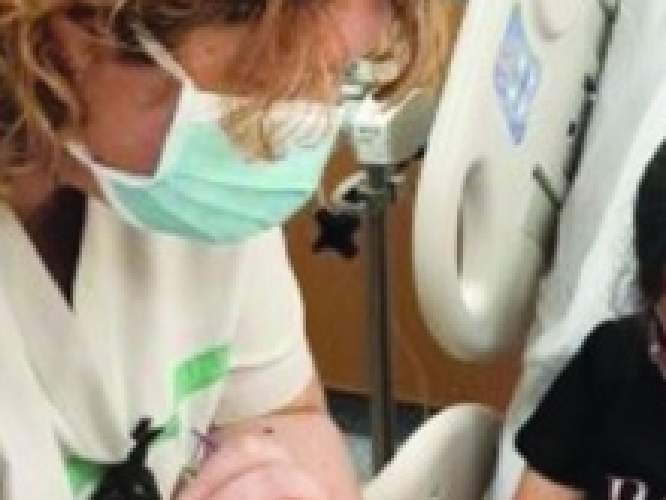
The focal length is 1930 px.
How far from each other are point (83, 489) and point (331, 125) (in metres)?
0.27

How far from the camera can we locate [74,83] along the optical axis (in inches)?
41.8

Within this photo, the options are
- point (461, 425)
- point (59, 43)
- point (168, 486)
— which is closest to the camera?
point (59, 43)

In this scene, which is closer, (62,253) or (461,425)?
(62,253)

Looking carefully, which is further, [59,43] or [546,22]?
[546,22]

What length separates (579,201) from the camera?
1833mm

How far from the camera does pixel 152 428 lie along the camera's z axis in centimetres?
123

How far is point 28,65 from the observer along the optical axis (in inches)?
40.2

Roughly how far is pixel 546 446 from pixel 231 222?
507 millimetres

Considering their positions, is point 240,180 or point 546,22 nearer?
point 240,180

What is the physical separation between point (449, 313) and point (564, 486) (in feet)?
0.76

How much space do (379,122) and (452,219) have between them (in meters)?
0.10

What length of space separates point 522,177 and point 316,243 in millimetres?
234

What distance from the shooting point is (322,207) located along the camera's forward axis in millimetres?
1853

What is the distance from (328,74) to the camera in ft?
3.56

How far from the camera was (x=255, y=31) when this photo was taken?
1047mm

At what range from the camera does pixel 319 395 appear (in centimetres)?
145

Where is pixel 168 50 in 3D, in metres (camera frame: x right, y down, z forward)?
(-0.09, -0.11, 1.04)

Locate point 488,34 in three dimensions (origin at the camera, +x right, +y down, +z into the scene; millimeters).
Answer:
(133, -184, 1656)

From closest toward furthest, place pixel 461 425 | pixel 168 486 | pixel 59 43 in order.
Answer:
pixel 59 43, pixel 168 486, pixel 461 425

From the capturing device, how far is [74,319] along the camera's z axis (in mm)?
1154

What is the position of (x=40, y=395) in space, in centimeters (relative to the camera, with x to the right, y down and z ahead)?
(-17, 8, 113)

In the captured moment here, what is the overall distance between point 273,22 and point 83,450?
0.30 meters
